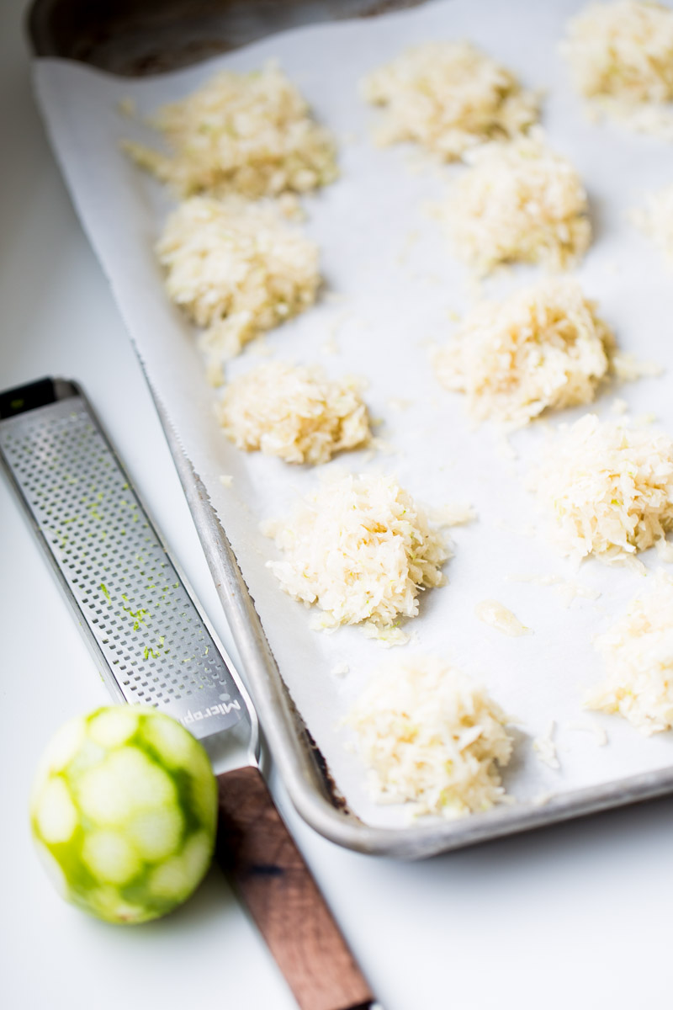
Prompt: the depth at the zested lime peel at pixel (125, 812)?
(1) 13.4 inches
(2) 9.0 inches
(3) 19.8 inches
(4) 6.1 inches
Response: (1) 13.4 inches

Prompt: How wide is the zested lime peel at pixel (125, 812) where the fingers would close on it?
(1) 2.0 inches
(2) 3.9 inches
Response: (1) 2.0 inches

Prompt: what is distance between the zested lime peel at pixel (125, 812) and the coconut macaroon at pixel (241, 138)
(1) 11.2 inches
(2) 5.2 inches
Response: (1) 11.2 inches

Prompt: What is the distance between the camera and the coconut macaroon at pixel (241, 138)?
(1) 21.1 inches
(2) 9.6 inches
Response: (1) 21.1 inches

